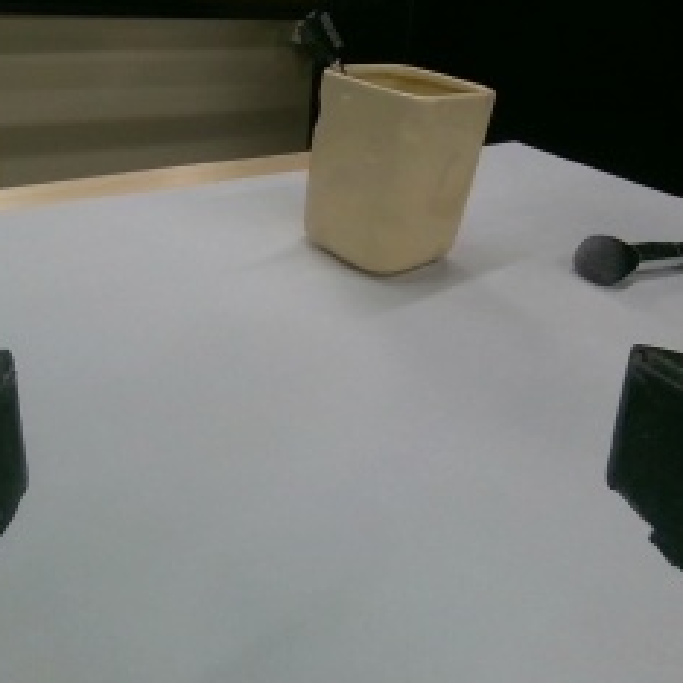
<question>Width across the cup, please.</question>
<answer>It measures about 9.6 centimeters.</answer>
<question>What's the camera's distance to the brush?</question>
<answer>I'd say 42.2 centimeters.</answer>
